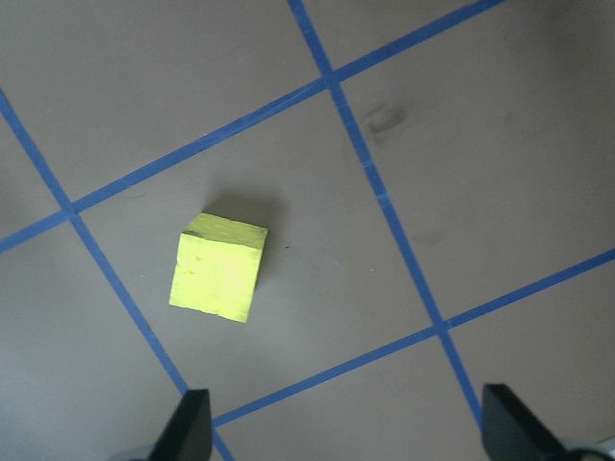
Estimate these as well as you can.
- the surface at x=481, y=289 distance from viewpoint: 41 centimetres.
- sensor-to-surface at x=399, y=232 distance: 39 centimetres.
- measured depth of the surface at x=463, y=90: 36 centimetres.
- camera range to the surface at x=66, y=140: 37 centimetres.
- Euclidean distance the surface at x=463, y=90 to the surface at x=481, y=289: 18 centimetres.
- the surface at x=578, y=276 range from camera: 40 centimetres.
